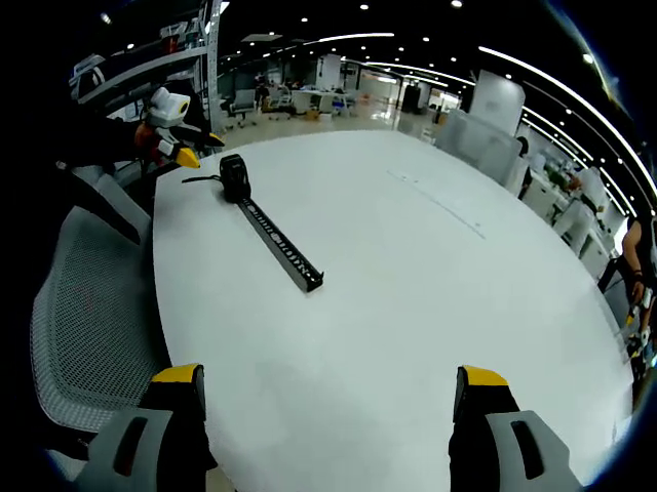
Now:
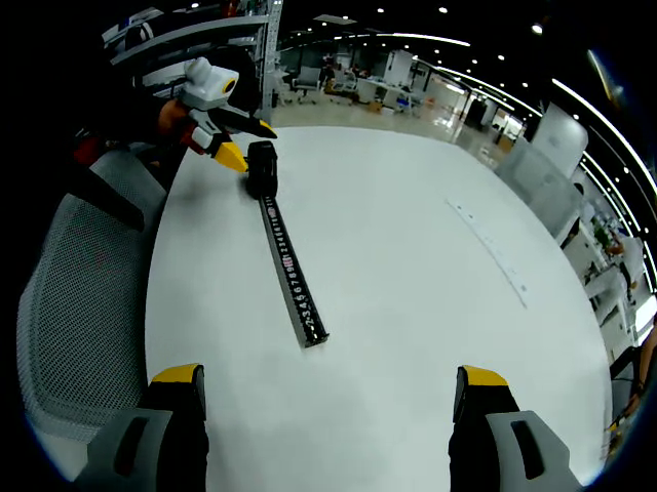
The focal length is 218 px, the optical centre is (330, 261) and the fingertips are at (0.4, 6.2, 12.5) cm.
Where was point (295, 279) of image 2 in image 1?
[287, 250]
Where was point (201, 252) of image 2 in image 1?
[199, 249]
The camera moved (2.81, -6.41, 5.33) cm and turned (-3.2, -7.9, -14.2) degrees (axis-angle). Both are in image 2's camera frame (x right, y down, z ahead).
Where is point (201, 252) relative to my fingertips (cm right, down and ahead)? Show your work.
Match in image 1: (199, 249)
Lens distortion: significant, but it mostly cancels in the depth
Without the rotation = (199, 249) rotated by (3.2, 7.9, 14.2) degrees = (244, 212)
Disparity in x = 244 − 201 = 43 px
Pixels from centre = 244 − 330 = -86 px
Depth = (focal length × move right − pixels from centre × move ahead) / disparity = (218 × 2.81 − (-86) × 5.33) / 43 = (612.58 − (-458.38)) / 43 = 1070.96 / 43 = 24.9 cm
Right of the camera ≈ -16.9 cm
Down from the camera ≈ -1.2 cm
Offset = (right, down, depth) − fingertips = (-16.9, -1.2, 24.9) − (0.4, 6.2, 12.5) = (-17.3, -7.4, 12.4) cm
Between the fingers? no
